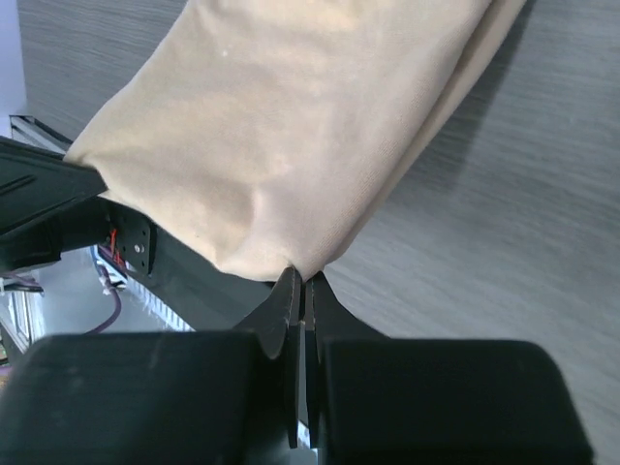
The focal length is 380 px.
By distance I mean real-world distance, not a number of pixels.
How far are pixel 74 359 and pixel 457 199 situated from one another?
0.691 feet

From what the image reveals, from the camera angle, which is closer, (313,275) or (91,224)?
(313,275)

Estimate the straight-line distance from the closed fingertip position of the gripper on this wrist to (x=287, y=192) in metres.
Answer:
0.056

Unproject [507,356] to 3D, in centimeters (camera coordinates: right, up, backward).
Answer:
(1.8, -1.1, -3.4)

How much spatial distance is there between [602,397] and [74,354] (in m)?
0.244

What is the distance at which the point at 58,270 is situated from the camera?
2.033ft

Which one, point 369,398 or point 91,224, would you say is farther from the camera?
point 91,224

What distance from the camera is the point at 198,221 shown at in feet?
0.655

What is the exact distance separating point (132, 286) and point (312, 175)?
37.5 centimetres

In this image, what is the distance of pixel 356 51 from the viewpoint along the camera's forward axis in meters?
0.205

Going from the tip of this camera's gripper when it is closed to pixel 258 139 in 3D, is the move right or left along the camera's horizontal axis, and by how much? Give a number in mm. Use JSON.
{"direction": "left", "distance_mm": 28}

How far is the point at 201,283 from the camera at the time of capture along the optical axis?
38.2cm

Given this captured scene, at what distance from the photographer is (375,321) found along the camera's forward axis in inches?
10.51

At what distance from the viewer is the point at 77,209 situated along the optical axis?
0.416 meters

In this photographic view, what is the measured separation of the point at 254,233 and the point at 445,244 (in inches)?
4.62

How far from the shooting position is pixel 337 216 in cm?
14.7

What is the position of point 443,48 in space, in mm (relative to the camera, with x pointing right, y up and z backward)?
(57, 79, -163)

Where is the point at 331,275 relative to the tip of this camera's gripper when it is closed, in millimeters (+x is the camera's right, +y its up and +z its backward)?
(18, -14, -132)

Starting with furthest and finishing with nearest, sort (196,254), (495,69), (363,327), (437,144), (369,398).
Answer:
(196,254) > (437,144) > (495,69) > (363,327) > (369,398)

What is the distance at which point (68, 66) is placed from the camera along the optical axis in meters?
0.454

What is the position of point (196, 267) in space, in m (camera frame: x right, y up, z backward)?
(-0.116, -0.036, -0.382)

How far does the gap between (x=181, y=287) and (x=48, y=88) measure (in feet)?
1.110

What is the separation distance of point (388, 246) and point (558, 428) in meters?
0.220

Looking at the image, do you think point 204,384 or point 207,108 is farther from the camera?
point 207,108

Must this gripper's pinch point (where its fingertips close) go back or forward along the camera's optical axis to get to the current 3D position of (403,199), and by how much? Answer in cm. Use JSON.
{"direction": "forward", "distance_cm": 8.5}

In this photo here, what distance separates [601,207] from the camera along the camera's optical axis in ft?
0.575

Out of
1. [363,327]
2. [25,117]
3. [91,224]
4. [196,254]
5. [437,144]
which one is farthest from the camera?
[25,117]
